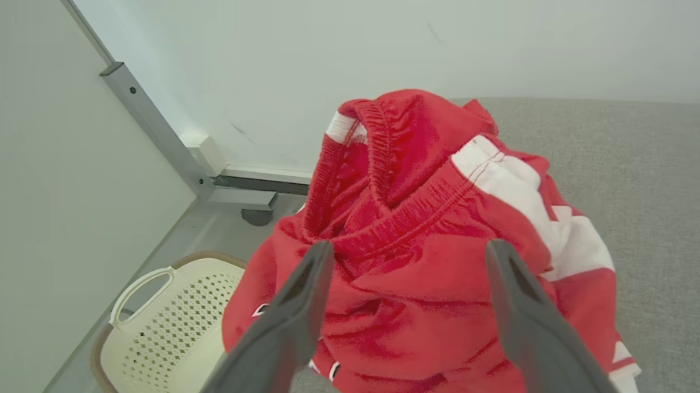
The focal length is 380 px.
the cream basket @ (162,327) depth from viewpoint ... 66.2 centimetres
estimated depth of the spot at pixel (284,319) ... 7.8 centimetres
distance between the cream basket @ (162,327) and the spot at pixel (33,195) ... 28.7 centimetres
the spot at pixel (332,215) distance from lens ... 23.4 centimetres
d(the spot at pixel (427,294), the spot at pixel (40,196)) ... 73.4 centimetres
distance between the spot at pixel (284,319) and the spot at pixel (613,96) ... 56.8 centimetres
